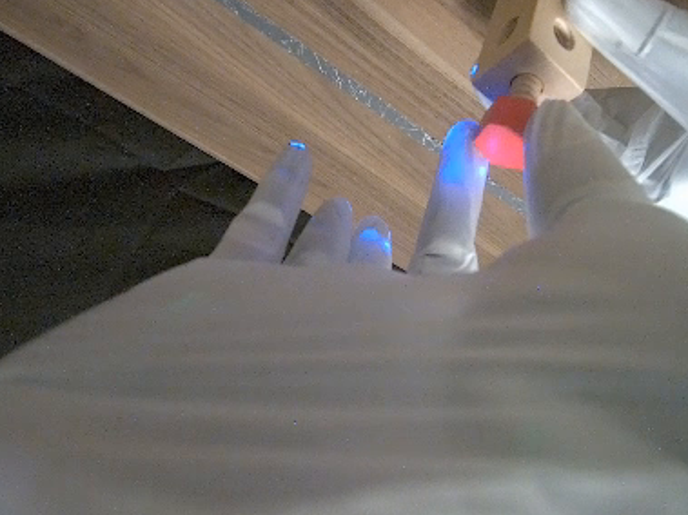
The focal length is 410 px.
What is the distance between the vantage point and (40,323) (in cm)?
48.1

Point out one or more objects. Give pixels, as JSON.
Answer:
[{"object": "red-headed screw", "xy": [503, 138]}, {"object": "block", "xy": [538, 20]}]

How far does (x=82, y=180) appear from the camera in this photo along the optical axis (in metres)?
0.531

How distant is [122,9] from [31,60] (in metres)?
0.196

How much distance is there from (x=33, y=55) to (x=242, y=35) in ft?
1.044

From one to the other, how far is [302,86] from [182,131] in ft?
0.741

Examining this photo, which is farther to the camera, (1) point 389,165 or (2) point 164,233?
(2) point 164,233

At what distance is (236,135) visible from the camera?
52.5cm

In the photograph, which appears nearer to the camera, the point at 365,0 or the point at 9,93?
the point at 365,0

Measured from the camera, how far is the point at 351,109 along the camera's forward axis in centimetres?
41.4

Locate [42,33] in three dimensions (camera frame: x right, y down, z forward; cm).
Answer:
(-33.7, -23.6, 50.0)

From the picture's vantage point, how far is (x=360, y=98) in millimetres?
397

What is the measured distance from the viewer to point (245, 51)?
404 mm

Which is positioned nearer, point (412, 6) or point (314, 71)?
point (412, 6)

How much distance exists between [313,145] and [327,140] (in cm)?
2.5

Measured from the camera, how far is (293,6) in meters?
0.343

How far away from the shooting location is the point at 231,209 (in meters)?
0.589

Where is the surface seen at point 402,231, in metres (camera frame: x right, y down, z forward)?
(0.085, -0.035, 0.568)
